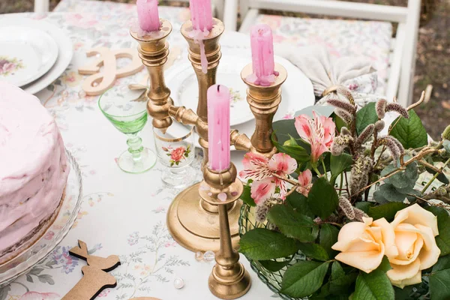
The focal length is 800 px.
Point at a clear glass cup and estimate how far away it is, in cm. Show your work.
Position in the image: (129, 124)
Endpoints: (118, 85), (141, 172)
Apparent size = √((141 − 118)² + (172 − 85)²) = 90 px
Physical size ≈ 13.6 cm
Depth = focal length × physical size / apparent size = 800 × 13.6 / 90 = 120.9 cm
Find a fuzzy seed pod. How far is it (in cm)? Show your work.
Position in the image: (361, 173)
Endpoints: (352, 193), (367, 156)
Apparent size = √((367 − 352)² + (193 − 156)²) = 40 px
Physical size ≈ 4.4 cm
Depth = focal length × physical size / apparent size = 800 × 4.4 / 40 = 88.0 cm
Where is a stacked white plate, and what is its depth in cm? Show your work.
Position in the image: (237, 87)
Endpoints: (165, 73), (313, 94)
Apparent size = √((313 − 165)² + (94 − 73)²) = 149 px
Physical size ≈ 24.9 cm
Depth = focal length × physical size / apparent size = 800 × 24.9 / 149 = 133.7 cm
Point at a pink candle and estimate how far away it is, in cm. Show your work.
Position in the image: (218, 127)
Endpoints: (218, 85), (219, 170)
Apparent size = √((219 − 218)² + (170 − 85)²) = 85 px
Physical size ≈ 9.2 cm
Depth = focal length × physical size / apparent size = 800 × 9.2 / 85 = 86.6 cm
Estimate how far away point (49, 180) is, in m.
1.03
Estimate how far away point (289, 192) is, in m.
0.89
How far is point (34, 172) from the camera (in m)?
0.99
